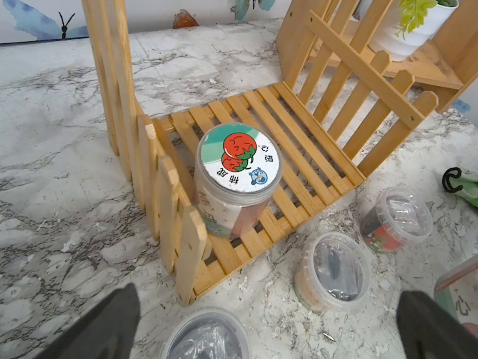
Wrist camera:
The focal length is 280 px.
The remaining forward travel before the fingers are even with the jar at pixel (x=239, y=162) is 162 mm.
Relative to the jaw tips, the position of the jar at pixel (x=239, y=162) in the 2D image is higher.
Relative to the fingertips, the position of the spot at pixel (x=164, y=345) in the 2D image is lower.
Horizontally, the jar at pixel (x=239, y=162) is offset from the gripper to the left.
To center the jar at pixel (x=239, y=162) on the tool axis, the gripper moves 25 mm to the left and 44 mm down.
